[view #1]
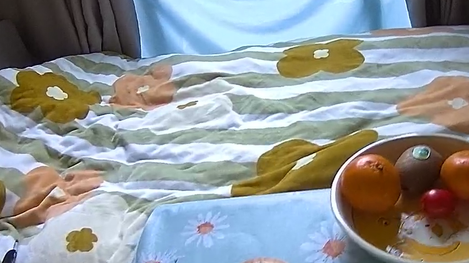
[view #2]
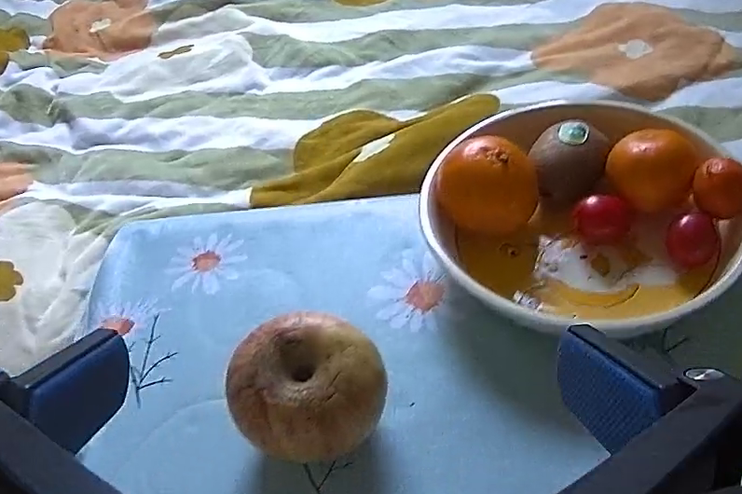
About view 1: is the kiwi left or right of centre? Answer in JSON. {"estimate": "right"}
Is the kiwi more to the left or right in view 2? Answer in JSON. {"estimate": "right"}
